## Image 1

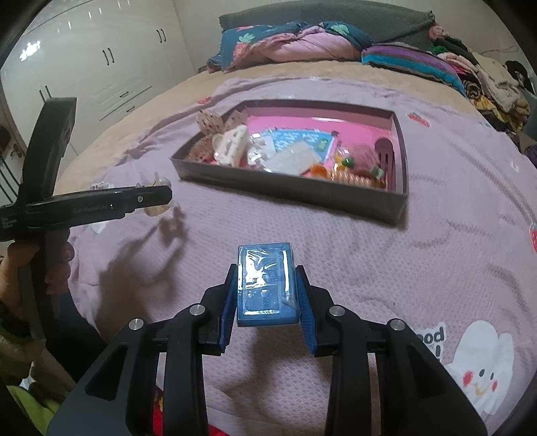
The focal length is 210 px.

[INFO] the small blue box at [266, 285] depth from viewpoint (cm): 9.5
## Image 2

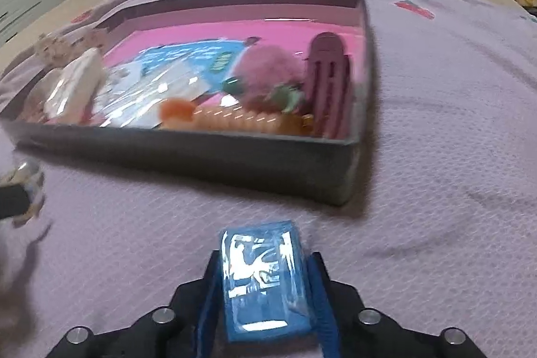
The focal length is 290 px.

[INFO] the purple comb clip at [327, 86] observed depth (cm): 16.6
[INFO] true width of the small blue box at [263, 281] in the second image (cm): 3.0
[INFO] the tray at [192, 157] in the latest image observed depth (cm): 13.6
